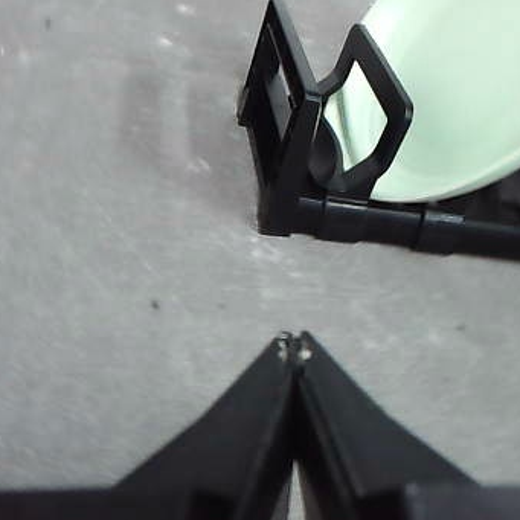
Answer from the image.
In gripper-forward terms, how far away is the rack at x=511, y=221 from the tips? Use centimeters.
It's 25.2 cm.
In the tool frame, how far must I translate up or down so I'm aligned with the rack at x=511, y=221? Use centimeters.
The gripper should go 6.9 cm down.
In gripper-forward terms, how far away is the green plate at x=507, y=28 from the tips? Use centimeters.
It's 27.8 cm.
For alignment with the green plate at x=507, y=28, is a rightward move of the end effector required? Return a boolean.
true
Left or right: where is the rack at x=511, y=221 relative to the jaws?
The rack at x=511, y=221? right.
